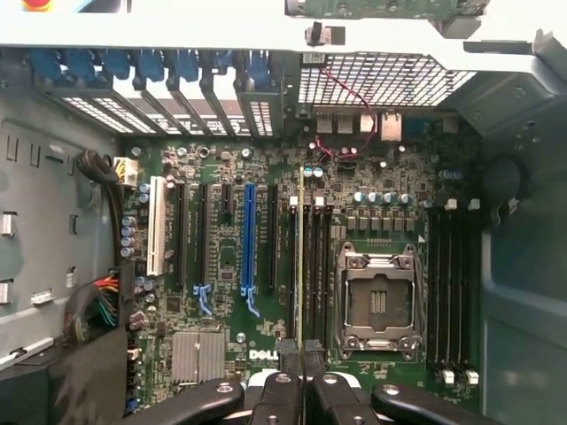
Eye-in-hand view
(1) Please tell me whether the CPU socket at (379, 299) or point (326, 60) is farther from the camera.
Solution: The CPU socket at (379, 299)
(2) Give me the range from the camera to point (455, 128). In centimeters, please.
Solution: About 29.4 cm
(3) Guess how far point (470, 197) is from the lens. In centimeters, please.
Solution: About 31.2 cm
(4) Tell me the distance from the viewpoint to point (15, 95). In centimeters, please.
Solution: About 19.7 cm
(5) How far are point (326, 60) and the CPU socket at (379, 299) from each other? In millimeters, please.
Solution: About 210 mm
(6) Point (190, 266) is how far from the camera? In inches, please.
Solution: About 12.3 in
